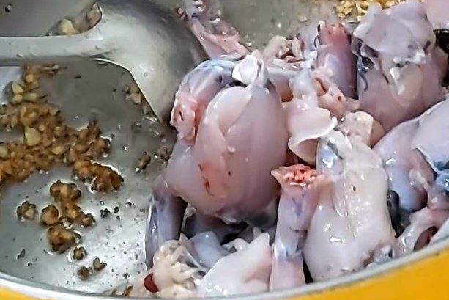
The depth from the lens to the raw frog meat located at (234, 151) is 645 mm.
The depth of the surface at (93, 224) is 734 mm.
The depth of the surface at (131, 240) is 727 mm.
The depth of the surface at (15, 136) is 775 mm.
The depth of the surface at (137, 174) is 752 mm.
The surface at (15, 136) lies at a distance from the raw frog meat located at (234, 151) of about 183 mm.
